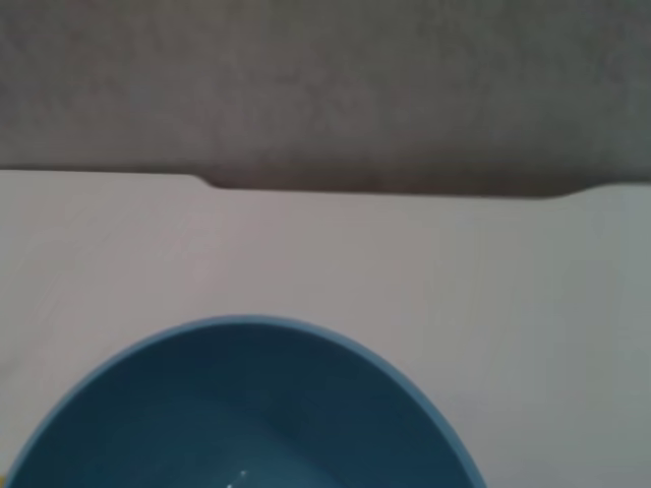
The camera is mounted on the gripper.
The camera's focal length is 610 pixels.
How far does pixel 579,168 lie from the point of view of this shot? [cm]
49.9 cm.
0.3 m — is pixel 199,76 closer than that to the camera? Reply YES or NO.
NO.
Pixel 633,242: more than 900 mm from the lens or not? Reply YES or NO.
NO.
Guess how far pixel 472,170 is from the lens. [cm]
52.2 cm.
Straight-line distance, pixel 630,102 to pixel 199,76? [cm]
33.1 cm.
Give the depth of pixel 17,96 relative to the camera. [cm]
56.2 cm.
